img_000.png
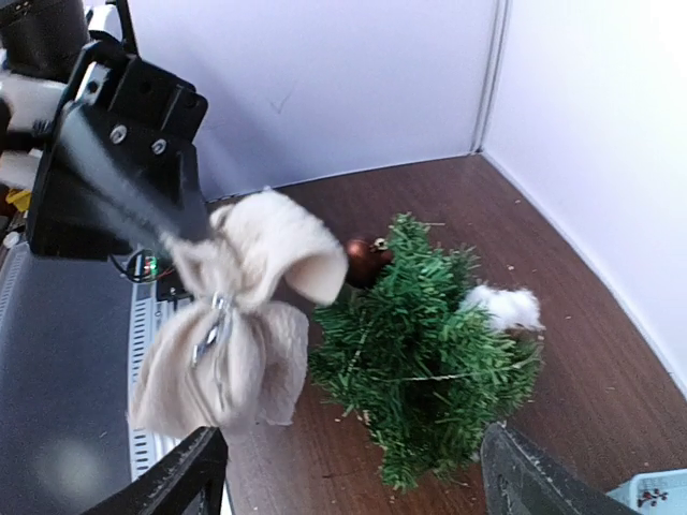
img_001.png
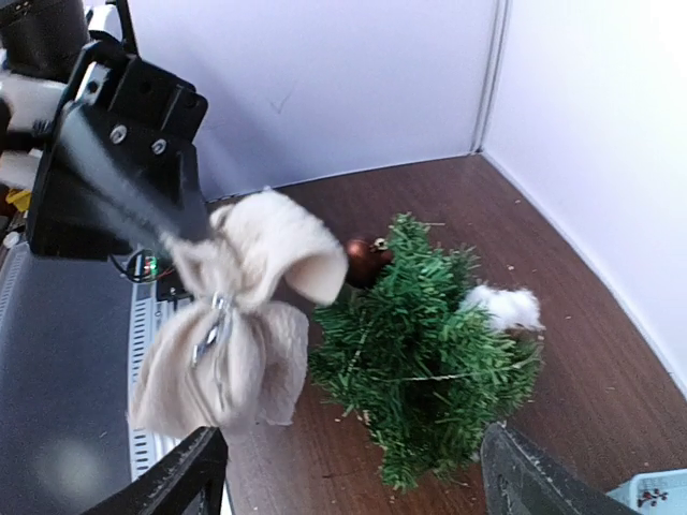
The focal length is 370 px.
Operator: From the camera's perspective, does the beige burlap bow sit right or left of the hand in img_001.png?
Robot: left
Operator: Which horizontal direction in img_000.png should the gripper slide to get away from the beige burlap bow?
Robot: right
